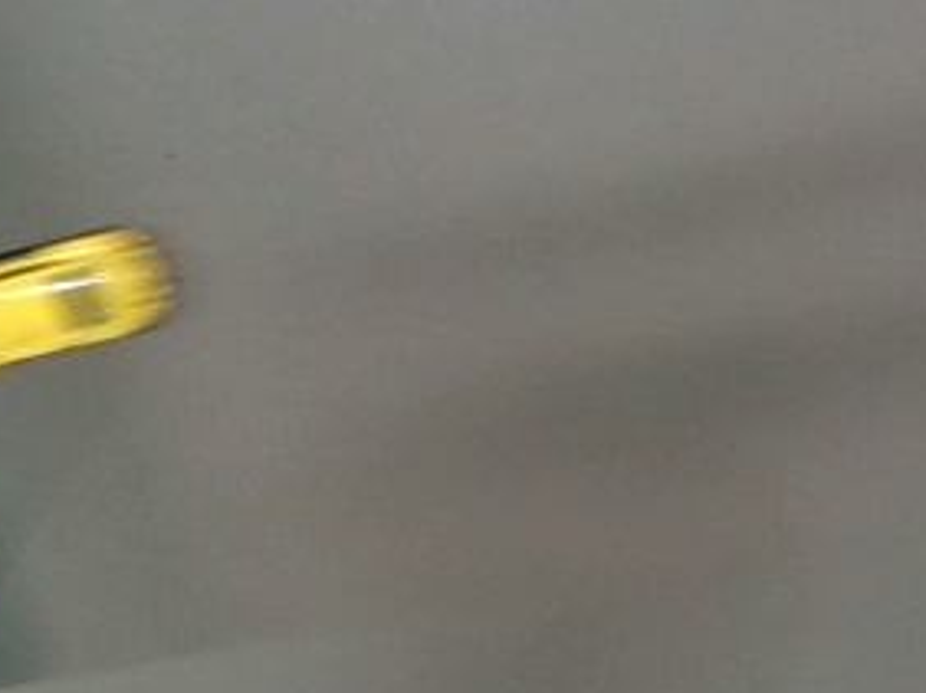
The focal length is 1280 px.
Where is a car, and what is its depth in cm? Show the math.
Pixel: (34, 307)
Edges: (18, 254), (45, 356)
Size in pixels = √((45 - 18)² + (356 - 254)²) = 106 px
Physical size ≈ 4.5 cm
Depth = focal length · physical size / size in pixels = 1280 · 4.5 / 106 = 54.3 cm
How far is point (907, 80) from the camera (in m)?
0.512
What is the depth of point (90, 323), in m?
0.545
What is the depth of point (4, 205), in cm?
54.0
